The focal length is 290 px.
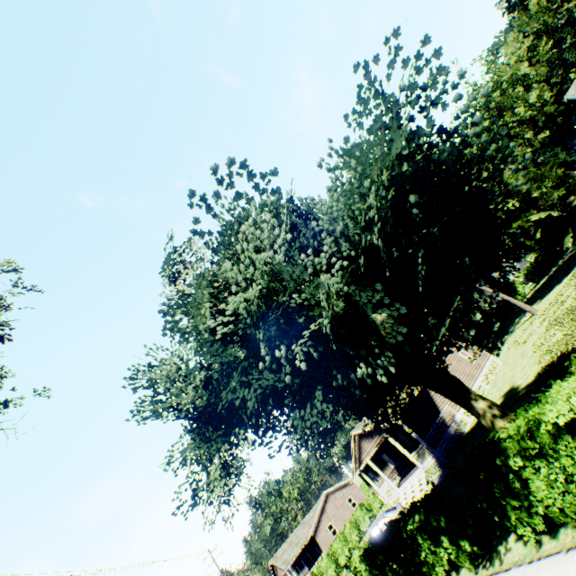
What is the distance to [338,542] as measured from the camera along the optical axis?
33.1 m

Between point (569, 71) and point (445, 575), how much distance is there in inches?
2300

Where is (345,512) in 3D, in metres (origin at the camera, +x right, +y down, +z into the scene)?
(8.79, 34.53, 44.28)

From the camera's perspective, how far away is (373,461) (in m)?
34.9

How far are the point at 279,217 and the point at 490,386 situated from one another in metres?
28.3

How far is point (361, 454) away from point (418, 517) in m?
19.9

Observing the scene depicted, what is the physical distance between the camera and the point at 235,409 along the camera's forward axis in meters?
9.34

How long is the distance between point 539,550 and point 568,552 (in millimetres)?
1304

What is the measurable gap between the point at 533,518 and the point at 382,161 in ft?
30.4

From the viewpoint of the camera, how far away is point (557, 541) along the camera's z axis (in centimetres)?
686

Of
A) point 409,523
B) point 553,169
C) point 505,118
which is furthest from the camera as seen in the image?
point 505,118

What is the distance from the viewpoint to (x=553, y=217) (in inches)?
1201

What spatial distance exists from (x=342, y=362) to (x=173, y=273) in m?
6.76

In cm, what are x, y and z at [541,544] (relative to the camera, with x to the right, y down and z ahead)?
(639, 648, 726)

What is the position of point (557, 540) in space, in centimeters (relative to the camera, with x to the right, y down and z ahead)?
(644, 603, 688)

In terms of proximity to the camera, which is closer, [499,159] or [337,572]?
[499,159]

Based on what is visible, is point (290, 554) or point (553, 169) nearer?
point (553, 169)

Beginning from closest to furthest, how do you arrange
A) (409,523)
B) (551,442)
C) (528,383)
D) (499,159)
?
(499,159)
(551,442)
(409,523)
(528,383)

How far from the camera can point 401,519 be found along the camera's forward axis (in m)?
10.9

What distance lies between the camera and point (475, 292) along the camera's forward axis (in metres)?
6.93

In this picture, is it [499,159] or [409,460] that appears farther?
[409,460]

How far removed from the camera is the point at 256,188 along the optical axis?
8.82 metres

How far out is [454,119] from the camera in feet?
17.8
